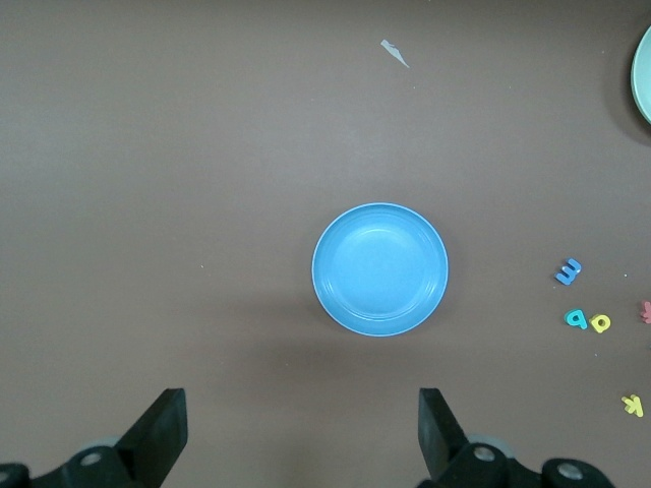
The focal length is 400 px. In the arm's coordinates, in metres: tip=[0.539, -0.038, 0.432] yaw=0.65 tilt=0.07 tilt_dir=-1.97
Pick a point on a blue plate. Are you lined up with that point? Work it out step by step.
Blue plate: pixel (380, 258)
Where the gripper would land: (338, 255)
Offset right in the picture ≈ 0.063 m
Offset up in the picture ≈ -0.006 m
Picture right, in the arm's axes = (cos(yaw), sin(yaw)) = (cos(0.65), sin(0.65)) = (0.796, 0.605)
Picture up, in the arm's axes = (-sin(yaw), cos(yaw)) = (-0.605, 0.796)
Move = offset right × picture right + offset up × picture up = 0.063 × (0.796, 0.605) + (-0.006) × (-0.605, 0.796) = (0.054, 0.033) m
Target = tip + move = (0.539, -0.038) + (0.054, 0.033) = (0.593, -0.005) m
Length of the move = √(0.054² + 0.033²) = 0.063 m
Lined up (within 0.02 m)? 0.063 ≥ 0.02, so no
